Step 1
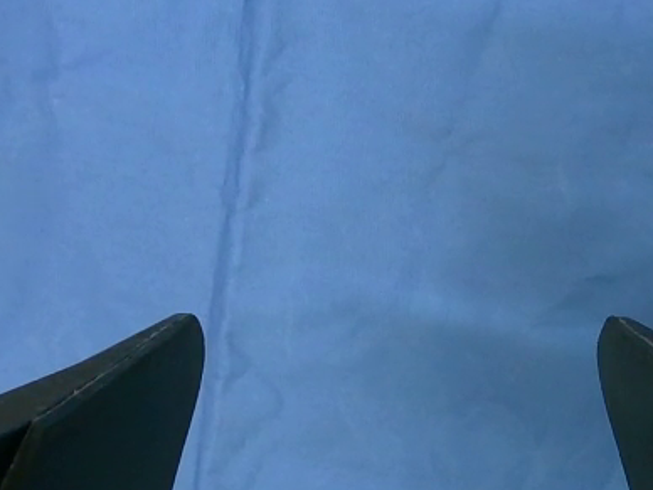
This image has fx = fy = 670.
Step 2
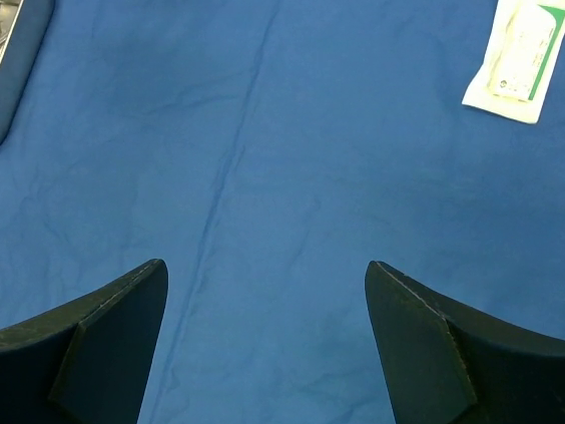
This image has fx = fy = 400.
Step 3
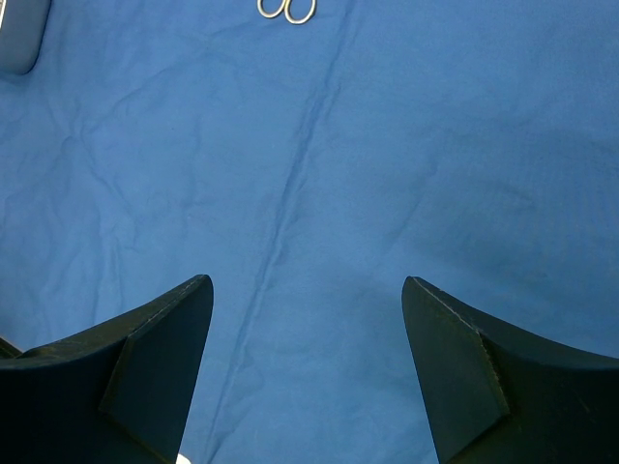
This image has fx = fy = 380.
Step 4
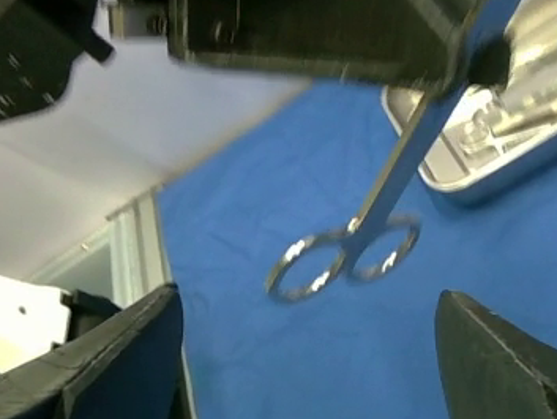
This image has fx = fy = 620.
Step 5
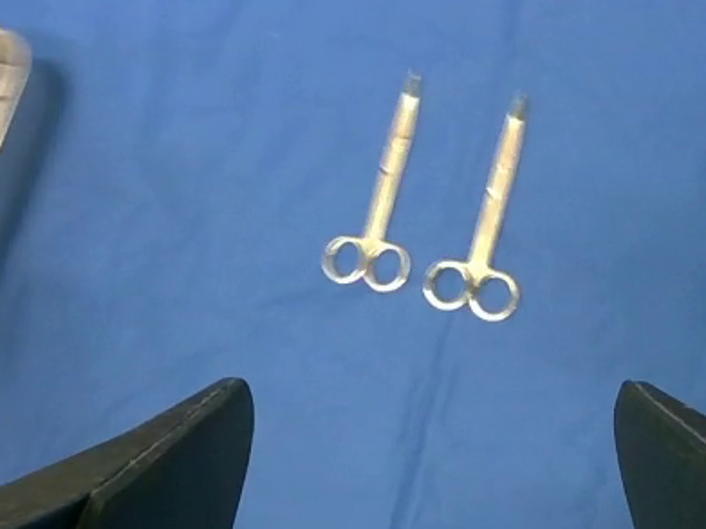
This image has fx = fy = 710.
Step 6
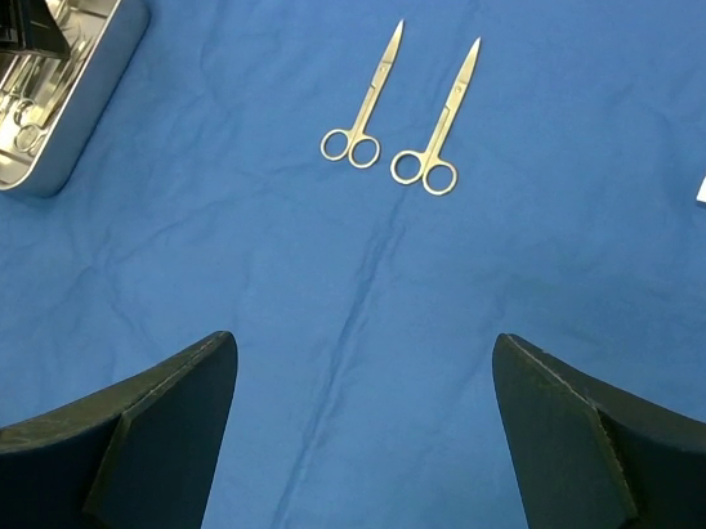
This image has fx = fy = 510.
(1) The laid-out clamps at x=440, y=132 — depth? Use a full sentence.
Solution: Along the camera's viewing axis, the laid-out clamps at x=440, y=132 are 40.1cm out.
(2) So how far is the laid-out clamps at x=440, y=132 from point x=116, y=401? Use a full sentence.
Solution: The distance of the laid-out clamps at x=440, y=132 from point x=116, y=401 is about 35.3cm.
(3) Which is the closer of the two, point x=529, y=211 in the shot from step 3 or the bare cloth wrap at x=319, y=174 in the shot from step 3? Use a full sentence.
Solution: The nearer to the camera, of point x=529, y=211 in the shot from step 3 and the bare cloth wrap at x=319, y=174 in the shot from step 3, is point x=529, y=211 in the shot from step 3.
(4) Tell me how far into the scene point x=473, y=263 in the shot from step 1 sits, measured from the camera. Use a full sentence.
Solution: Point x=473, y=263 in the shot from step 1 sits 25.9cm from the camera.
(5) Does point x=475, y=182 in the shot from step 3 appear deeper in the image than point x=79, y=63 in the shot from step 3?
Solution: No
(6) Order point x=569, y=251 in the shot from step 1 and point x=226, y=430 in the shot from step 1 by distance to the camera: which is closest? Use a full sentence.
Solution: Comparing point x=569, y=251 in the shot from step 1 and point x=226, y=430 in the shot from step 1, the smaller distance from the camera belongs to point x=569, y=251 in the shot from step 1.
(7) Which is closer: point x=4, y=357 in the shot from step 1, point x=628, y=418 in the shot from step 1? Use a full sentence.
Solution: Of point x=4, y=357 in the shot from step 1 and point x=628, y=418 in the shot from step 1, the one in front from the camera's view is point x=628, y=418 in the shot from step 1.
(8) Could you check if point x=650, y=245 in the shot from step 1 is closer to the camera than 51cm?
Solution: Yes
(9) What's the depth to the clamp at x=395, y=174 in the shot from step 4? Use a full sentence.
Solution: The range from the camera to the clamp at x=395, y=174 in the shot from step 4 is 15.3cm.
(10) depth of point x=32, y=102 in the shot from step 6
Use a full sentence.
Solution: Looking through the camera, point x=32, y=102 in the shot from step 6 is about 52.7cm away.
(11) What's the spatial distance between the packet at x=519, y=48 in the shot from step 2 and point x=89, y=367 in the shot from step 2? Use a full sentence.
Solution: A string stretched from the packet at x=519, y=48 in the shot from step 2 to point x=89, y=367 in the shot from step 2 would measure 39.1cm.
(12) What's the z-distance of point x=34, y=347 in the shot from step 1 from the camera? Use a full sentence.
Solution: The camera's distance to point x=34, y=347 in the shot from step 1 comes out to 31.7cm.
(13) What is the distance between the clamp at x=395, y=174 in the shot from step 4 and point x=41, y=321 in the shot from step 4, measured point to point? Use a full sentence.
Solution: Between the clamp at x=395, y=174 in the shot from step 4 and point x=41, y=321 in the shot from step 4, the distance is 40.8cm.
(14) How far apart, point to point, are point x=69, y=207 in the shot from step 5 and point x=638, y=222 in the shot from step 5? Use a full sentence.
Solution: Taking depth into account, point x=69, y=207 in the shot from step 5 and point x=638, y=222 in the shot from step 5 are 37.1cm apart.
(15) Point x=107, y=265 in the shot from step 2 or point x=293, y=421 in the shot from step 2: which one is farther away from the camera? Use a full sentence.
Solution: Looking at point x=107, y=265 in the shot from step 2 and point x=293, y=421 in the shot from step 2, the one further back is point x=107, y=265 in the shot from step 2.
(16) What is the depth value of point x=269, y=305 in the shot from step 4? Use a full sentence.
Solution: The camera depth at point x=269, y=305 in the shot from step 4 is 59.0cm.
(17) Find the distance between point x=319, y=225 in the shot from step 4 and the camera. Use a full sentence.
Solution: Point x=319, y=225 in the shot from step 4 appears at a camera distance of 61.0cm.
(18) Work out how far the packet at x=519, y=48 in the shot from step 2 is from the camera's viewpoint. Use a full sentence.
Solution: In camera coordinates, the packet at x=519, y=48 in the shot from step 2 has a depth of 33.8cm.
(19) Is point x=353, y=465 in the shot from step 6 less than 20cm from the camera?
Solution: No
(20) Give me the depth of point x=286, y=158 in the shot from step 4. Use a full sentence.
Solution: Measured from the camera, point x=286, y=158 in the shot from step 4 is 69.2cm away.
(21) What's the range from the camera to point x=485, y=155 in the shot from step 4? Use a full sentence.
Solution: The z-distance from the camera to point x=485, y=155 in the shot from step 4 is 54.4cm.
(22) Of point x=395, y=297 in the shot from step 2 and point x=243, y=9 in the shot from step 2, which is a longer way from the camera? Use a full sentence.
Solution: Between point x=395, y=297 in the shot from step 2 and point x=243, y=9 in the shot from step 2, the more distant from the lens is point x=243, y=9 in the shot from step 2.
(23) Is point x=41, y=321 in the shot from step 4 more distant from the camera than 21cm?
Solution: Yes
